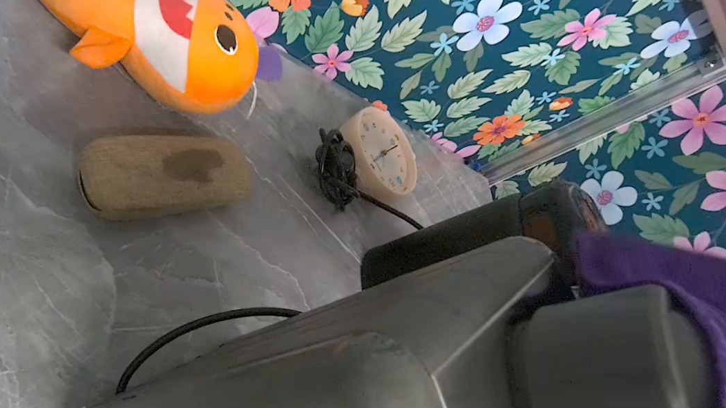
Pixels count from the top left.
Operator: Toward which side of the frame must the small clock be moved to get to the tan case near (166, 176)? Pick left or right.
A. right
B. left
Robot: B
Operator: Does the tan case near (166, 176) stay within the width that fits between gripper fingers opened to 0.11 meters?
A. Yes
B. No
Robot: A
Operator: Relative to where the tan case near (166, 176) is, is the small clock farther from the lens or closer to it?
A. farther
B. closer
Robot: A
